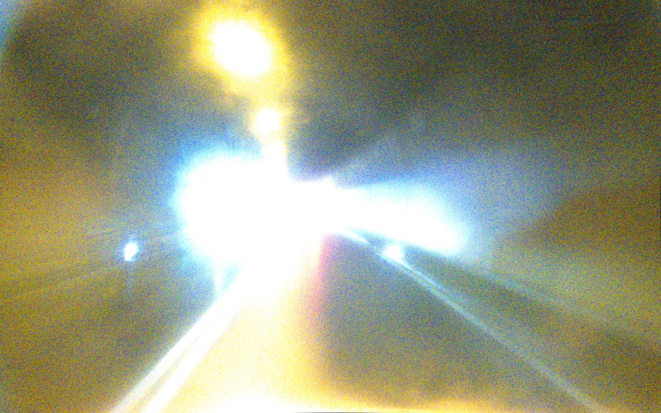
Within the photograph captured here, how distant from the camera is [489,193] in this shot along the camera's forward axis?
12.5m

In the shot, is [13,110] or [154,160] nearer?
[13,110]

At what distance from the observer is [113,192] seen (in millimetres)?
18851

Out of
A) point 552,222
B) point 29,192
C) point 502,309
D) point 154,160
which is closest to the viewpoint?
point 502,309

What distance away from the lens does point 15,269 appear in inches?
459

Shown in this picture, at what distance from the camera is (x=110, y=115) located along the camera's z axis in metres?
16.8

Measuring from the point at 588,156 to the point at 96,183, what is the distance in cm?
1428

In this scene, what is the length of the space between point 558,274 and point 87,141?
43.0 ft

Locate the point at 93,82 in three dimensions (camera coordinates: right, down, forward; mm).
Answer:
(-6597, -3128, 15116)

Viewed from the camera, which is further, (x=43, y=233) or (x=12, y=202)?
(x=43, y=233)

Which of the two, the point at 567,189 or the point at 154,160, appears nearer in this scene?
the point at 567,189

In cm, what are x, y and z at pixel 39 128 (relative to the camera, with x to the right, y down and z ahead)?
(-694, -166, 1299)

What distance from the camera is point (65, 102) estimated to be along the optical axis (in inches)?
562

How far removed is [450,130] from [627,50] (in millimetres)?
8476

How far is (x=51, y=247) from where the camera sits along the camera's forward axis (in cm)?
1346

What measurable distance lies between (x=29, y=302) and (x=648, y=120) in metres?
9.55

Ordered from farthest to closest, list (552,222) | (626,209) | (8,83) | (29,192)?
(29,192)
(8,83)
(552,222)
(626,209)

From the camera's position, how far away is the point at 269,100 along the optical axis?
18882 mm

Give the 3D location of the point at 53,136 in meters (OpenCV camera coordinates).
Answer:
(-7.02, -1.57, 13.84)

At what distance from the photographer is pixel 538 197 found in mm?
9665

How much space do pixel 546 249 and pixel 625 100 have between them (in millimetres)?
3040

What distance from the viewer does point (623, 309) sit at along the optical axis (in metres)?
6.69

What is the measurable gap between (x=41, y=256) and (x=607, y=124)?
12.1 meters
